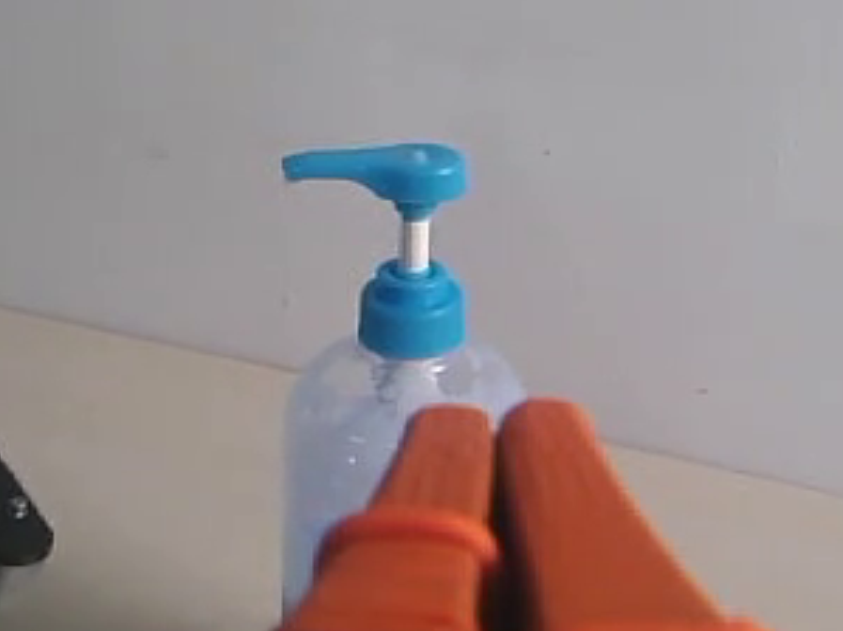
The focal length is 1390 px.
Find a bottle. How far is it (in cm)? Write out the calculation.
Pixel: (410, 359)
Edges: (303, 376), (514, 376)
Apparent size = 514 - 303 = 211 px
Real size: about 7.4 cm
Distance from the camera = focal length * real size / apparent size = 1390 * 7.4 / 211 = 48.7 cm
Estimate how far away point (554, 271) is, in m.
0.749
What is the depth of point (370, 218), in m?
0.777
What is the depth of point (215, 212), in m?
0.815
